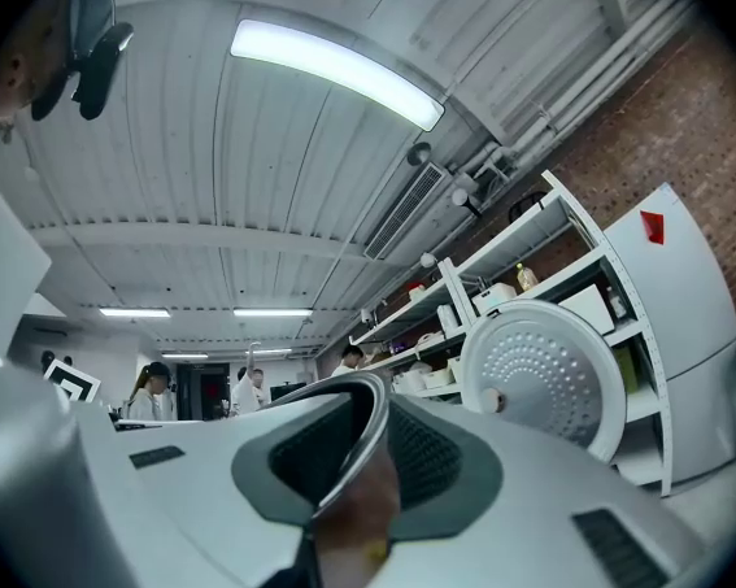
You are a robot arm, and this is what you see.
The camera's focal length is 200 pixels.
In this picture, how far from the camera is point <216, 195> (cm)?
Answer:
~137.3cm.
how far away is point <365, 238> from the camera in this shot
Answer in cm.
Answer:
~241.9cm.
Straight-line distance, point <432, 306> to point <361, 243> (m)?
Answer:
~1.193m.
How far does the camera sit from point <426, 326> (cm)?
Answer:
~242.8cm.
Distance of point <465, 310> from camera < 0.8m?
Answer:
No.
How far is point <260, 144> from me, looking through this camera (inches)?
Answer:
~46.0in.
